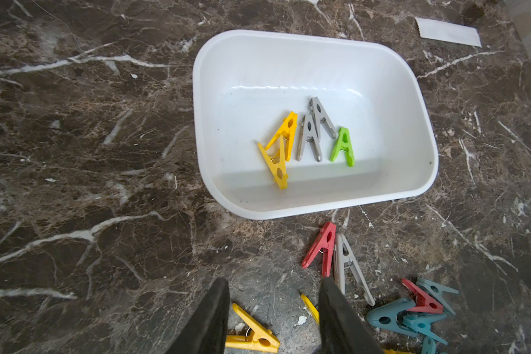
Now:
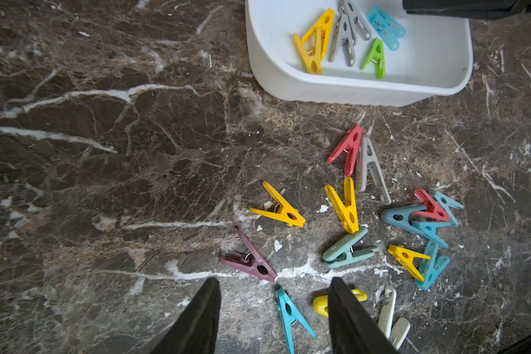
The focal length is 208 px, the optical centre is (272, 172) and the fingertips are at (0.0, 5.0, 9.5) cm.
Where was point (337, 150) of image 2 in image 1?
[311, 253]
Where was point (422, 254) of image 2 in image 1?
out of view
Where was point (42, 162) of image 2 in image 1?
out of view
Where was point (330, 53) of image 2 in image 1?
[296, 153]
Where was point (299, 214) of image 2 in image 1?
[273, 338]
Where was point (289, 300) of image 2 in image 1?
out of view
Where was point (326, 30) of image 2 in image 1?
[290, 133]
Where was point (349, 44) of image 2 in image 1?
[315, 142]
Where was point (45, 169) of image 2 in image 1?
out of view
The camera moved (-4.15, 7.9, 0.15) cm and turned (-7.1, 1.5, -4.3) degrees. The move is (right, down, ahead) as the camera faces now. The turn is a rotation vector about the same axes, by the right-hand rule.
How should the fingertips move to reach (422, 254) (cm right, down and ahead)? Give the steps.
Match in image 1: out of view, so can't triangulate
Estimated depth ≈ 24.6 cm
Right of the camera ≈ 17.8 cm
Down from the camera ≈ 9.1 cm
Offset = (right, down, depth) - fingertips = (17.8, 9.1, 24.6) - (0.0, 5.0, 9.5) = (17.8, 4.1, 15.1) cm
Between the fingers? no
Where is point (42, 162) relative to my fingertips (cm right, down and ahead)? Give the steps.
Match in image 1: out of view, so can't triangulate
Estimated depth ≈ 16.0 cm
Right of the camera = (x - centre x) * depth / focal length = (42 - 272) * 16.0 / 208 = -17.7 cm
Down from the camera = (y - centre y) * depth / focal length = (162 - 172) * 16.0 / 208 = -0.8 cm
Offset = (right, down, depth) - fingertips = (-17.7, -0.8, 16.0) - (0.0, 5.0, 9.5) = (-17.7, -5.8, 6.5) cm
Between the fingers? no
